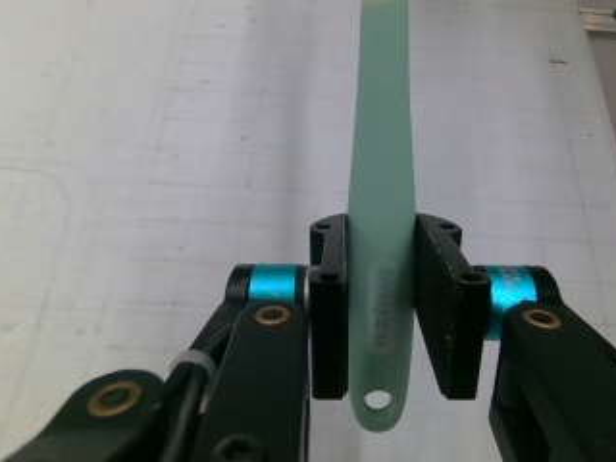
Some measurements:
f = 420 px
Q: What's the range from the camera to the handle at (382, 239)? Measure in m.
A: 0.110 metres
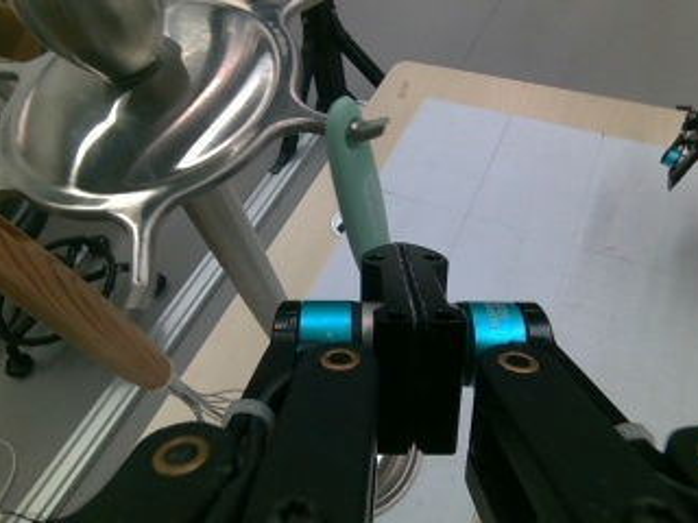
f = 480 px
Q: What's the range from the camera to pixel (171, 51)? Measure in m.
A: 0.125 metres
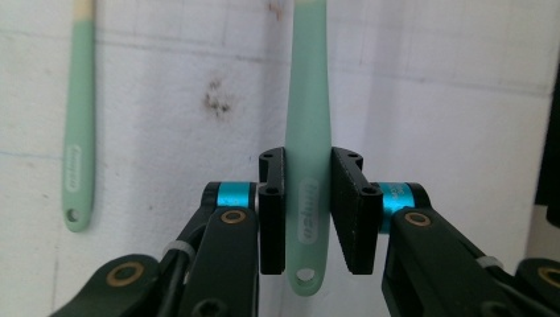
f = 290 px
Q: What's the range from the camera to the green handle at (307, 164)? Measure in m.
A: 0.108 metres
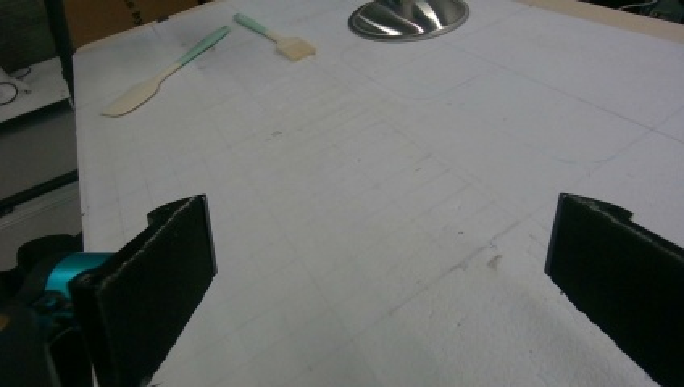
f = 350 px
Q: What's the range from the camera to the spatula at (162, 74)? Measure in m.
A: 0.415 metres
